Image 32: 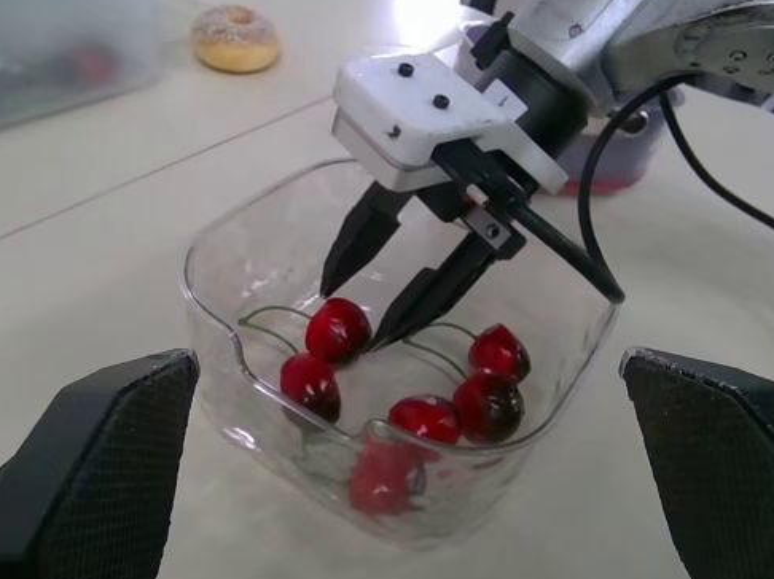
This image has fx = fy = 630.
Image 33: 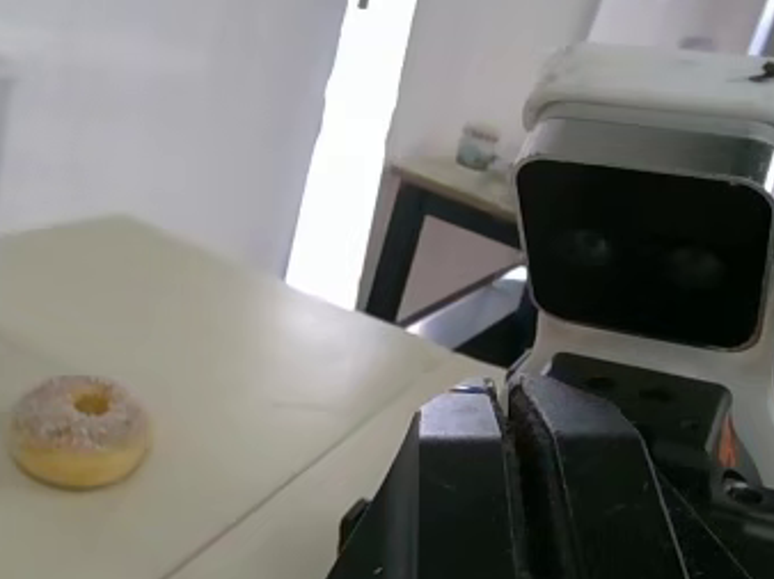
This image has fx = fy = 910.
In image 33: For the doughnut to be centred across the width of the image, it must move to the right.
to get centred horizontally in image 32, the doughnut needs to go right.
